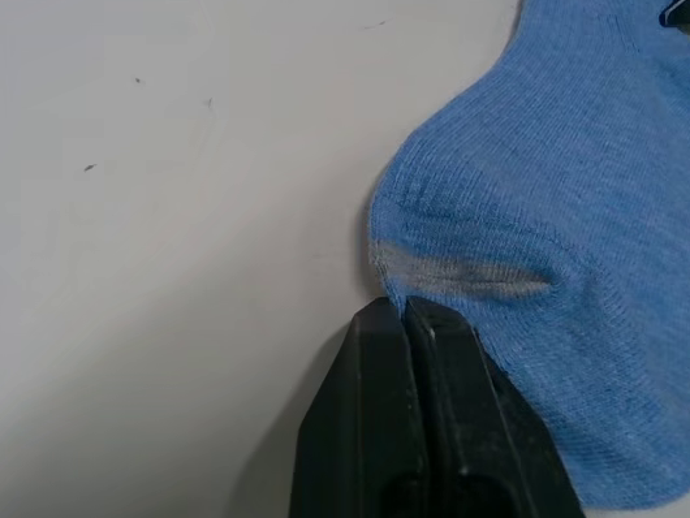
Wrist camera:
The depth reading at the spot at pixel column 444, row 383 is 67 millimeters.
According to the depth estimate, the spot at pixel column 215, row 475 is 86 millimeters from the camera.
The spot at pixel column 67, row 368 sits 89 millimeters from the camera.
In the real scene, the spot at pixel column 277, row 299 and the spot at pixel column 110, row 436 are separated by 37 millimeters, point to point.
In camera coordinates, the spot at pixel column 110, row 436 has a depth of 85 millimeters.
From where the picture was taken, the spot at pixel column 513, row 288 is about 97 millimeters away.
